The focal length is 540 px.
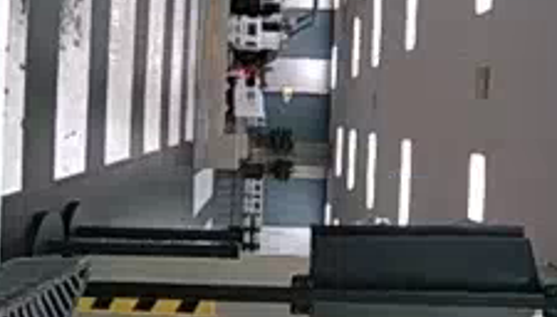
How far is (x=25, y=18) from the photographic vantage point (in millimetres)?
2051

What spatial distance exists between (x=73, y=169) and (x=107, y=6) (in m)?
0.987

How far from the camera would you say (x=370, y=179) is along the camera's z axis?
758.5cm

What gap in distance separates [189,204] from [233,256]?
3.356 m

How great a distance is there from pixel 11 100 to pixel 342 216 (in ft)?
24.338

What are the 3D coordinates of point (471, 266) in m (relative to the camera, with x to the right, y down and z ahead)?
(0.597, 0.331, 1.682)

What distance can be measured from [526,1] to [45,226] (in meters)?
3.143

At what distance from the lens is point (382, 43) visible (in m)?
7.252

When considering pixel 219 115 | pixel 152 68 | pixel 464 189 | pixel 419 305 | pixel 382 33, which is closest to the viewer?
pixel 419 305

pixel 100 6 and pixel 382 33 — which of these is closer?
pixel 100 6

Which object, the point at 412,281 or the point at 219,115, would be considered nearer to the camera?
the point at 412,281

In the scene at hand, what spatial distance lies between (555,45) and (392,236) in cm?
205.8

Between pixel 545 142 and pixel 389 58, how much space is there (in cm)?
395.7

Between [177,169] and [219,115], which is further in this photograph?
[219,115]

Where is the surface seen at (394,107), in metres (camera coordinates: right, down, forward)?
(1.470, -0.651, 6.745)

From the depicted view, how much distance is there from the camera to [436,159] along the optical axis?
5226 mm

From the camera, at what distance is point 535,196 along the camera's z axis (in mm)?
3322

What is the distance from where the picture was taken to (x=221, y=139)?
6270 mm

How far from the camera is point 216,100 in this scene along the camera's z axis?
6.229 m

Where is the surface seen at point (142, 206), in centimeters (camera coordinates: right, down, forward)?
(-96.9, 33.8, 386.0)

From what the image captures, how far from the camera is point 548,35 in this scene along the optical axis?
10.351 ft

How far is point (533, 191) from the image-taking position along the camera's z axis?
3.345 meters

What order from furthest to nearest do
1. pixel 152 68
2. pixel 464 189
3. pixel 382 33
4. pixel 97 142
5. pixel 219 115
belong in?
1. pixel 382 33
2. pixel 219 115
3. pixel 464 189
4. pixel 152 68
5. pixel 97 142
